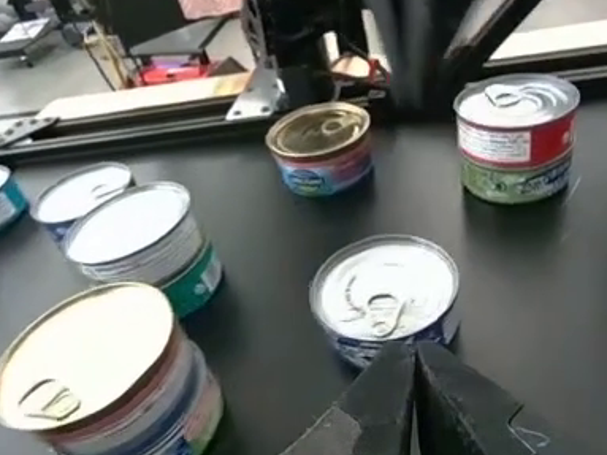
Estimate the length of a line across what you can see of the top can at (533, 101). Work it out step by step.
Actual size ≈ 8.5 cm
Edges: (455, 101), (579, 101)
Apparent size = 579 − 455 = 124 px
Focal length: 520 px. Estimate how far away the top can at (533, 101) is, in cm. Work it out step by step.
Depth = focal length × actual size / apparent size = 520 × 8.5 / 124 = 35.6 cm
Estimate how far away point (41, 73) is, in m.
3.388
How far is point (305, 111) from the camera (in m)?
0.455
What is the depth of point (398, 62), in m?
0.231
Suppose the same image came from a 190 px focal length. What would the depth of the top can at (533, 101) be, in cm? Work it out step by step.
Depth = focal length × actual size / apparent size = 190 × 8.5 / 124 = 13.0 cm
